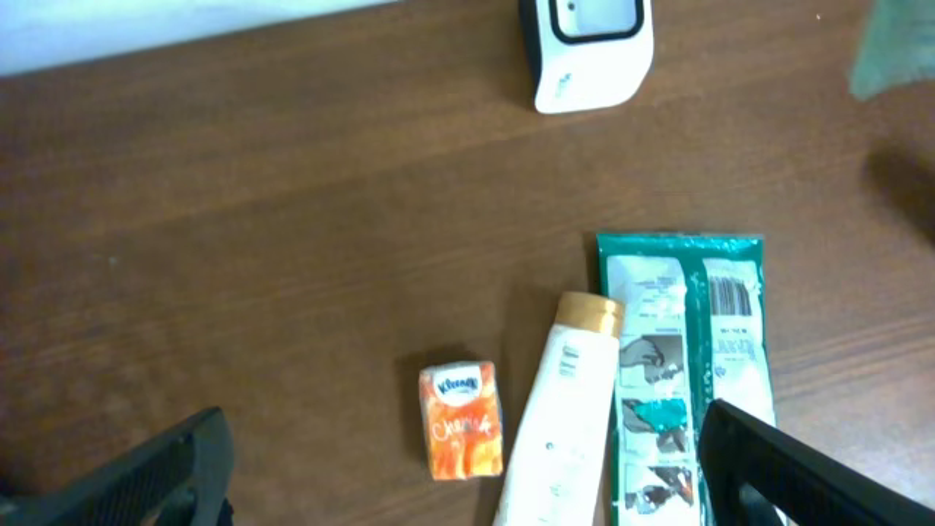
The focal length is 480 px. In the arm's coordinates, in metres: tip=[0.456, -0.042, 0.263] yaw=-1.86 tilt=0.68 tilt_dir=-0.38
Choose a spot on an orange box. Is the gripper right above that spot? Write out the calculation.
Orange box: at (459, 396)
Going straight down, the gripper lands at: (440, 387)
Gap right in the picture: about 0.013 m
Gap up in the picture: about -0.006 m
Picture right, in the arm's axes = (cos(yaw), sin(yaw)) = (cos(-1.86), sin(-1.86)) = (-0.285, -0.958)
Picture up, in the arm's axes = (-sin(yaw), cos(yaw)) = (0.958, -0.285)
Move = gap right * picture right + gap up * picture up = 0.013 * (-0.285, -0.958) + (-0.006) * (0.958, -0.285) = (-0.009, -0.011) m
Goal = tip + move = (0.456, -0.042) + (-0.009, -0.011) = (0.447, -0.053) m
Distance to move = sqrt((-0.009)^2 + (-0.011)^2) = 0.014 m
Lined up (within 0.02 m)? 0.014 < 0.02, so yes
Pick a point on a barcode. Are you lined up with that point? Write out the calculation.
Barcode: at (728, 290)
Going straight down, the gripper lands at: (440, 387)
Gap right in the picture: about 0.228 m
Gap up in the picture: about 0.076 m
Picture right, in the arm's axes = (cos(yaw), sin(yaw)) = (cos(-1.86), sin(-1.86)) = (-0.285, -0.958)
Picture up, in the arm's axes = (-sin(yaw), cos(yaw)) = (0.958, -0.285)
Move = gap right * picture right + gap up * picture up = 0.228 * (-0.285, -0.958) + 0.076 * (0.958, -0.285) = (0.008, -0.240) m
Goal = tip + move = (0.456, -0.042) + (0.008, -0.240) = (0.464, -0.282) m
Distance to move = sqrt(0.008^2 + (-0.240)^2) = 0.240 m
Lined up (within 0.02 m)? 0.240 >= 0.02, so no
